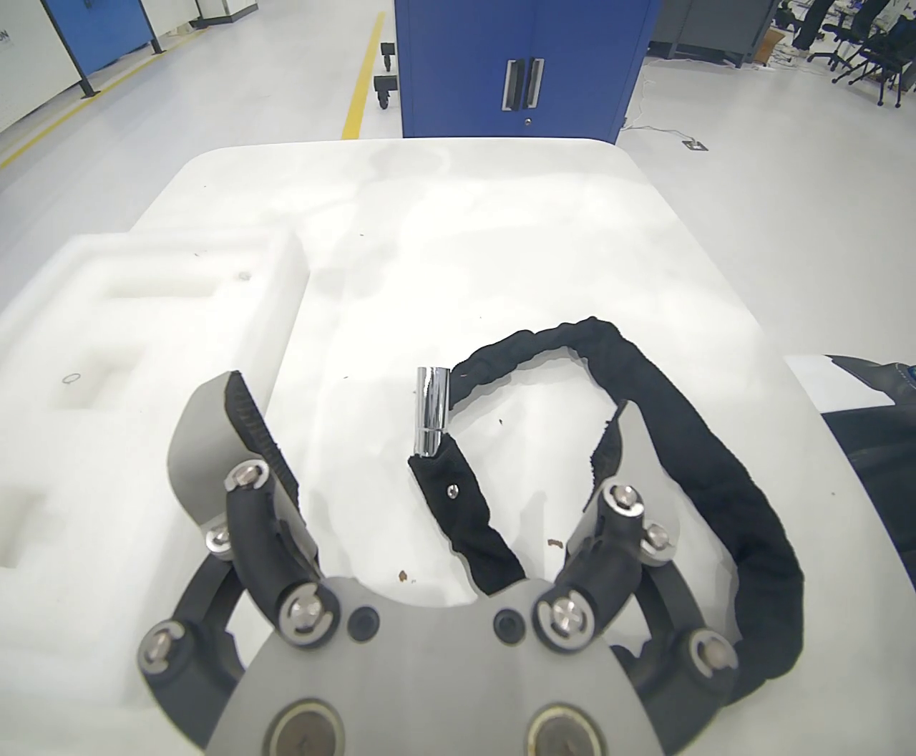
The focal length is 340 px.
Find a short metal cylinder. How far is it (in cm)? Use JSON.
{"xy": [433, 409], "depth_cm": 18.7}
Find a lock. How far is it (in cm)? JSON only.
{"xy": [717, 459], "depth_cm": 18.2}
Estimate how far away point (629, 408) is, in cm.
11.0
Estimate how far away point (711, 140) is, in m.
1.961
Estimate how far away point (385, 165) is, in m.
0.428
